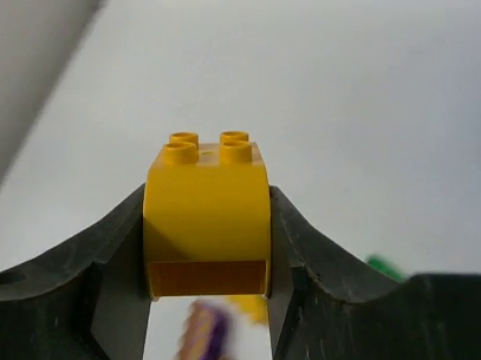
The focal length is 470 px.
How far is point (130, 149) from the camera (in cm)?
64.0
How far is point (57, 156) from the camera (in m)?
0.714
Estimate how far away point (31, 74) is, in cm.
83.0
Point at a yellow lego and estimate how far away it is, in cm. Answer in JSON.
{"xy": [207, 208], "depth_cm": 11.8}
